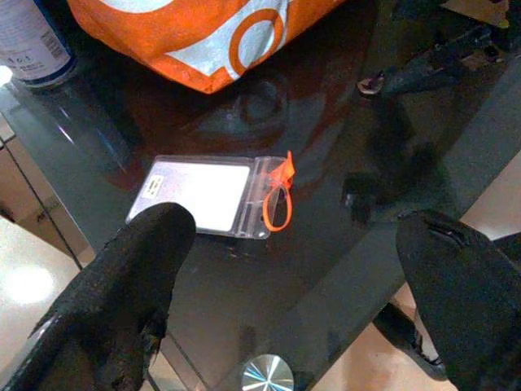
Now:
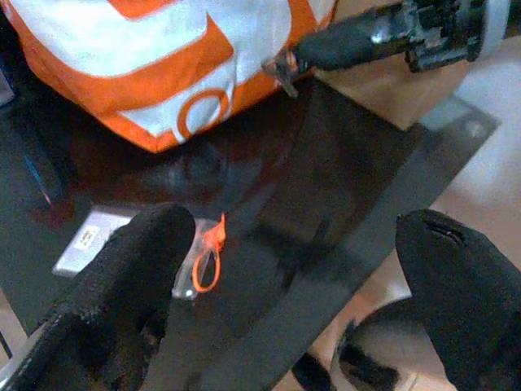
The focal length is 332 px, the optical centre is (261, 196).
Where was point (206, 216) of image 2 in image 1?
[271, 155]
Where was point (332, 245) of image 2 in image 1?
[420, 174]
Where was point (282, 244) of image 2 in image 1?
[359, 178]
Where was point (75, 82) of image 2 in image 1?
[120, 28]
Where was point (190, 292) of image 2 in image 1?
[262, 232]
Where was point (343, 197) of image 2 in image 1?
[429, 119]
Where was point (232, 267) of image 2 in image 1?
[304, 206]
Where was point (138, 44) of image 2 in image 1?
out of view
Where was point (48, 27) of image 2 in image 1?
out of view
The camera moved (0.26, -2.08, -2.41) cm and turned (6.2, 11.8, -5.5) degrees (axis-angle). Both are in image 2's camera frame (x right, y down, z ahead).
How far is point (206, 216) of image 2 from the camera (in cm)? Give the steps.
Match in image 1: (271, 155)
Lens distortion: small
Corrected for the turn = (271, 155) rotated by (-6.2, -11.8, 5.5) degrees = (204, 189)
Parallax in y = 189 - 216 = -27 px
Pixels from centre = 189 - 196 = -7 px
Depth = (focal length * move down - pixels from centre * move ahead) / parallax = (332 * (-2.08) - (-7) * (-2.41)) / (-27) = (-690.56 - 16.87) / (-27) = -707.43 / (-27) = 26.2 cm
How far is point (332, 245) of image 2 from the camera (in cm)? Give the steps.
Match in image 1: (420, 174)
Lens distortion: small
Corrected for the turn = (420, 174) rotated by (-6.2, -11.8, 5.5) degrees = (342, 221)
Parallax in y = 221 - 245 = -24 px
Pixels from centre = 221 - 196 = 25 px
Depth = (focal length * move down - pixels from centre * move ahead) / parallax = (332 * (-2.08) - 25 * (-2.41)) / (-24) = (-690.56 - (-60.25)) / (-24) = -630.31 / (-24) = 26.3 cm
